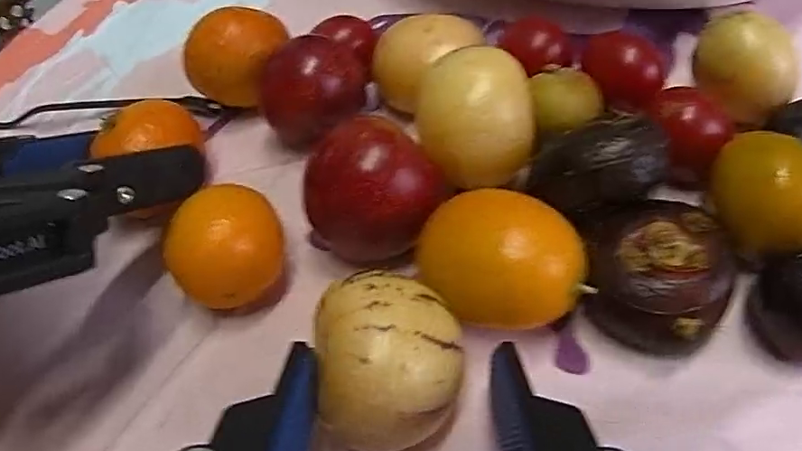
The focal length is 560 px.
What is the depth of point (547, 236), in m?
0.124
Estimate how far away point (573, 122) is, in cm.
16.3
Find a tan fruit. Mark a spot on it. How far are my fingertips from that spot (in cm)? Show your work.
Where the fingertips would meet: at (410, 372), depth ≈ 12.9 cm
Tan fruit: at (414, 42), depth ≈ 18.9 cm
Ahead = object depth − fingertip depth = 18.9 − 12.9 = 6.0 cm
Right of the fingertips ≈ 0.2 cm
Down from the fingertips ≈ -9.8 cm
Straight-line distance = √(ahead² + right² + down²) = √(6.0² + 0.2² + (-9.8)²) = 11.5 cm
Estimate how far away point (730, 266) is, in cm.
12.1
